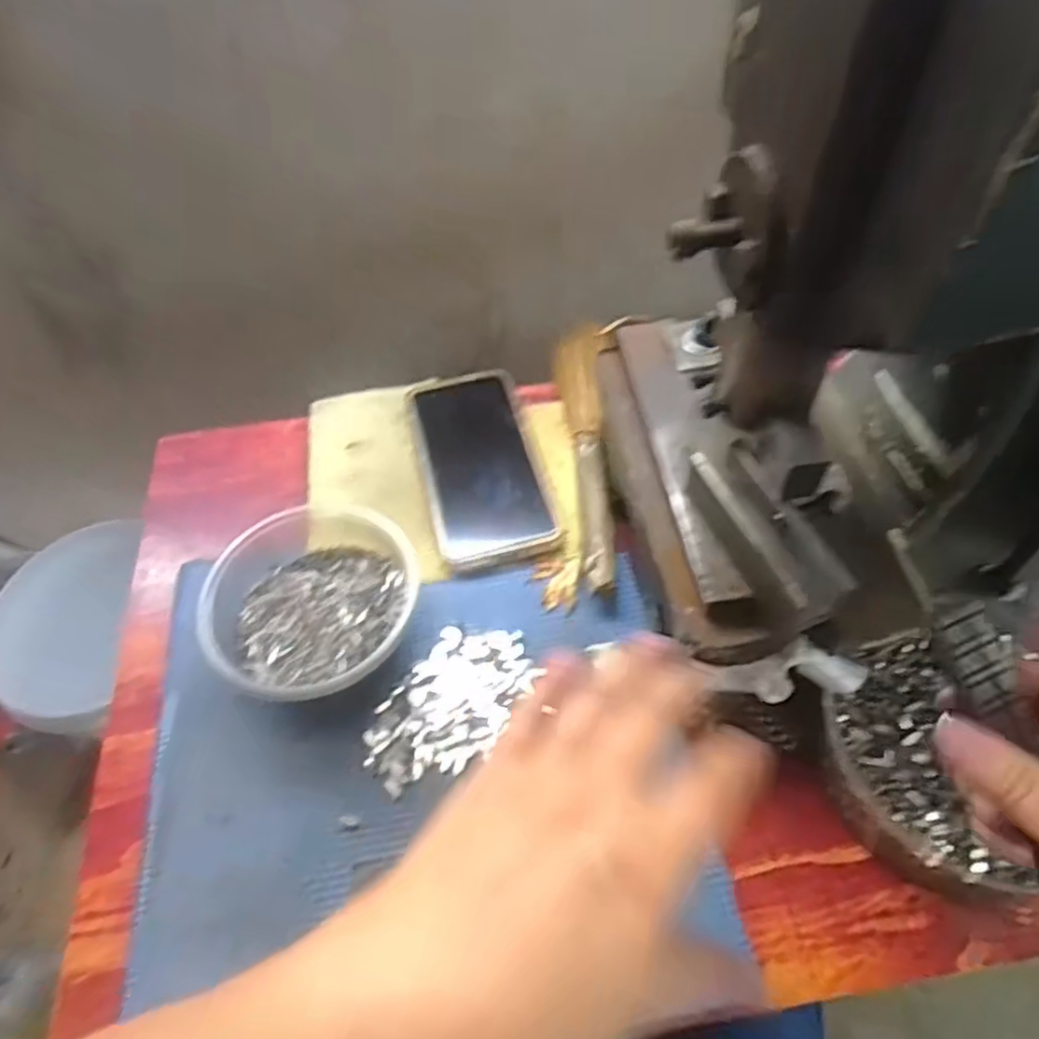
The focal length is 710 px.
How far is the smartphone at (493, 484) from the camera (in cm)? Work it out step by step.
Edge pixels: (457, 377), (505, 564)
Actual size parallel to the image plane ≈ 12.8 cm
Size in the image = √((505 − 457)² + (564 − 377)²) = 193 px
Distance from the camera = focal length × actual size ÷ size in the image = 710 × 12.8 ÷ 193 = 47.1 cm
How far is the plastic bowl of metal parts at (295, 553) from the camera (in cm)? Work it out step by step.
Edge pixels: (198, 601), (417, 600)
Actual size parallel to the image plane ≈ 12.2 cm
Size in the image = √((417 − 198)² + (601 − 600)²) = 219 px
Distance from the camera = focal length × actual size ÷ size in the image = 710 × 12.2 ÷ 219 = 39.6 cm
